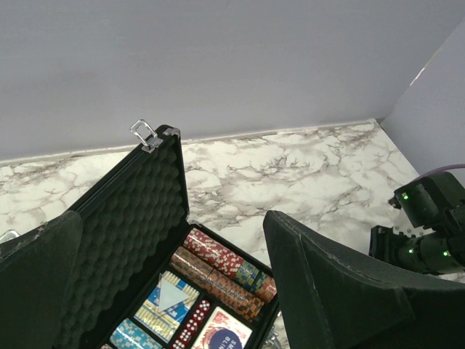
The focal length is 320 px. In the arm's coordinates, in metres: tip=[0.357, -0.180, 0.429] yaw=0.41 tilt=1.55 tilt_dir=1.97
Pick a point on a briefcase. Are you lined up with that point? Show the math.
Briefcase: pixel (170, 290)
Where the gripper would land if lowered straight down: below the image
Gap right in the image ≈ 0.021 m
Gap up in the image ≈ 0.098 m
Image right, in the arm's axes = (cos(yaw), sin(yaw)) = (cos(0.41), sin(0.41)) = (0.917, 0.399)
Image up, in the arm's axes = (-sin(yaw), cos(yaw)) = (-0.399, 0.917)
Move = gap right × image right + gap up × image up = 0.021 × (0.917, 0.399) + 0.098 × (-0.399, 0.917) = (-0.020, 0.098) m
New position = tip + move = (0.357, -0.180) + (-0.020, 0.098) = (0.337, -0.082) m
Distance to move = √((-0.020)² + 0.098²) = 0.100 m
Lined up (within 0.02 m)? 0.100 ≥ 0.02, so no
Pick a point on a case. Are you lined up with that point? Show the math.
Case: pixel (131, 209)
Where the gripper would land if lowered straight down: below the image
Gap right in the image ≈ -0.043 m
Gap up in the image ≈ 0.158 m
Image right, in the arm's axes = (cos(yaw), sin(yaw)) = (cos(0.41), sin(0.41)) = (0.917, 0.399)
Image up, in the arm's axes = (-sin(yaw), cos(yaw)) = (-0.399, 0.917)
Move = gap right × image right + gap up × image up = -0.043 × (0.917, 0.399) + 0.158 × (-0.399, 0.917) = (-0.102, 0.128) m
New position = tip + move = (0.357, -0.180) + (-0.102, 0.128) = (0.255, -0.052) m
Distance to move = √((-0.102)² + 0.128²) = 0.164 m
Lined up (within 0.02 m)? 0.164 ≥ 0.02, so no
